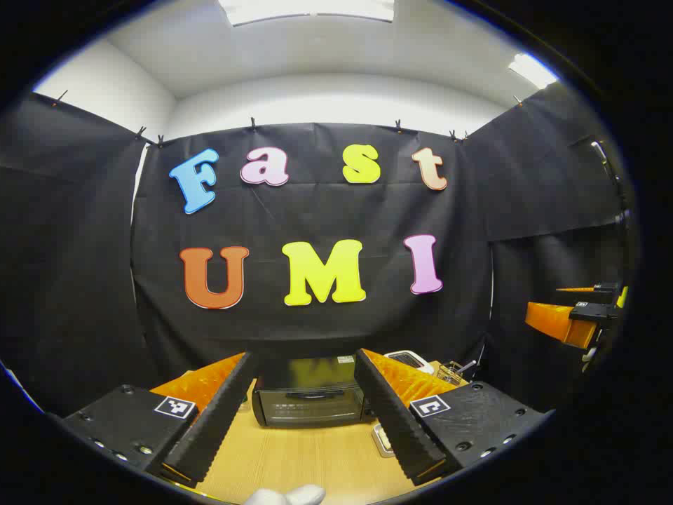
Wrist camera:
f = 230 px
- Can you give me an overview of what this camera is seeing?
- A wide fisheye view looks past two dark gripper fingers with orange parts and square black-and-white markers. Beyond them, a toaster oven and a few other items sit in front of black curtains. Big colourful letters on the curtain spell "Fast UMI".
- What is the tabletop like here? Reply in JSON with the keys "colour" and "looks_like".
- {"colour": "light brown", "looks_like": "wood"}
- Please tell me whether pixel (x=171, y=275) or pixel (x=418, y=327) is farther from the camera.
- Probably pixel (x=418, y=327).
- How far away does the oven at (x=309, y=401) sit from the point where this was shot?
- Around 0.408 m.
- distance the oven at (x=309, y=401) and pixel (x=119, y=313)
- Looks like 0.841 m.
